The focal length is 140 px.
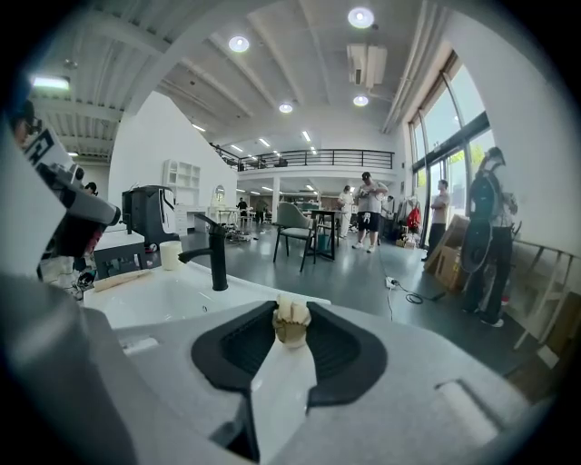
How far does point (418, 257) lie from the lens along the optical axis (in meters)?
2.248

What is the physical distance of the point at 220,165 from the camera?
13.654ft

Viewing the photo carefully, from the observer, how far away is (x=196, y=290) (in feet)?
1.078

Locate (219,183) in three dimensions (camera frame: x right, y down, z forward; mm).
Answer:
(-2533, -1757, 4231)

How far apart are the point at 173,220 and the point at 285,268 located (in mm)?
2170

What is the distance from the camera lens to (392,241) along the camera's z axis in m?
3.914

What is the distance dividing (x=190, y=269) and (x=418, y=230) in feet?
14.938

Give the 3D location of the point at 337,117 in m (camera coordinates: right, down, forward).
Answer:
(2.047, -5.331, 4.981)

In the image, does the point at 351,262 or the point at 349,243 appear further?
the point at 349,243

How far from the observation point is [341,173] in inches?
212.23

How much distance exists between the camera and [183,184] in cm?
293.0

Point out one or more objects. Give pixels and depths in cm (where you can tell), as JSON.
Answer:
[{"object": "hall", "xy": [367, 204], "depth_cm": 252.0}, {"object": "cup", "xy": [169, 254], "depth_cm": 38.5}, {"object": "toothbrush", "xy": [122, 280]}]

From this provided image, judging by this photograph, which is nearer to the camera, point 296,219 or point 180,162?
point 296,219

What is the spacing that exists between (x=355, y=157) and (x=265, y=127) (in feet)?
15.874

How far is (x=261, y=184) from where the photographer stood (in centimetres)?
701.4

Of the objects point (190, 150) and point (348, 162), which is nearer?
point (190, 150)

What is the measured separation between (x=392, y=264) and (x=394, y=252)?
0.925m

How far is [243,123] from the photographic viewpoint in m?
6.085
